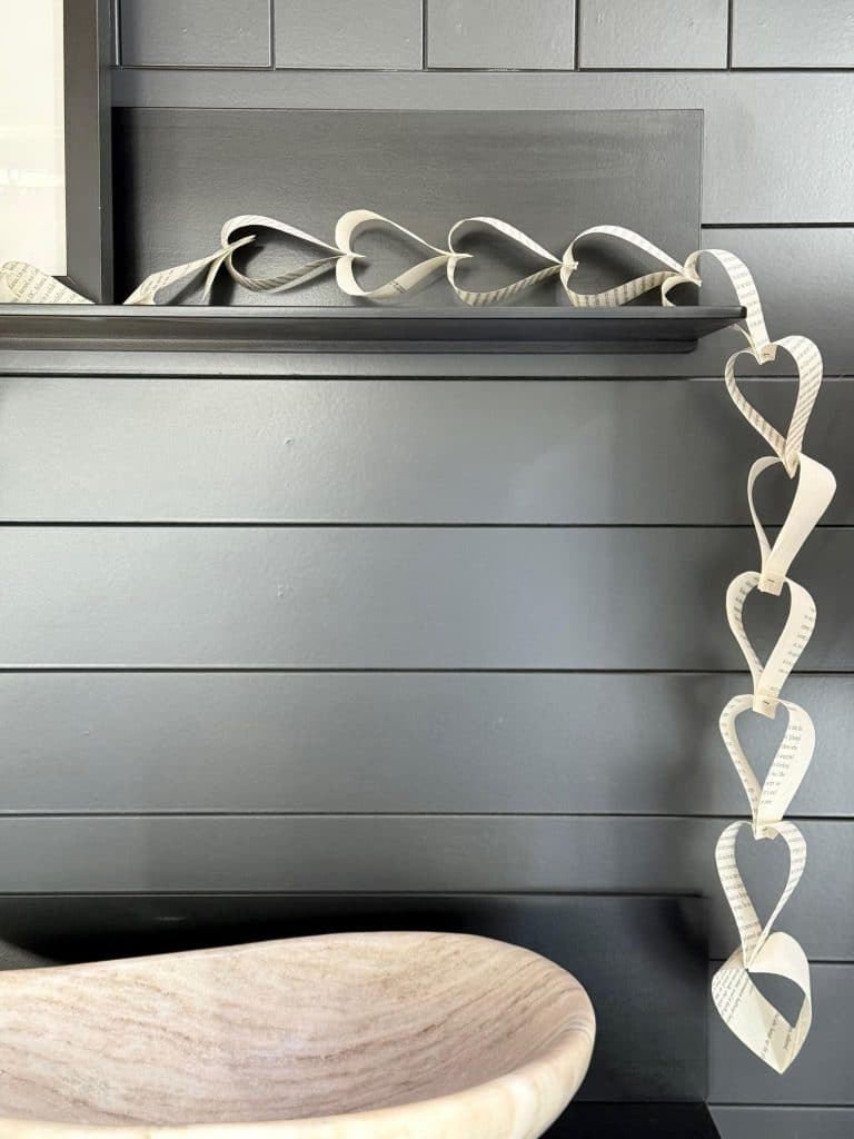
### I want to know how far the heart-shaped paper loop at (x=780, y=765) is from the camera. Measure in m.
1.000

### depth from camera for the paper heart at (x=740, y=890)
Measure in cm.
101.5

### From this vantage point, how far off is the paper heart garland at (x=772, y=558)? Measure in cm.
101.7

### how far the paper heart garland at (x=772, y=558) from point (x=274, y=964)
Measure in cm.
41.9

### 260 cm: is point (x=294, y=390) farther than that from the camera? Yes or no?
no

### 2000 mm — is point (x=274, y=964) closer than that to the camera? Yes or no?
yes

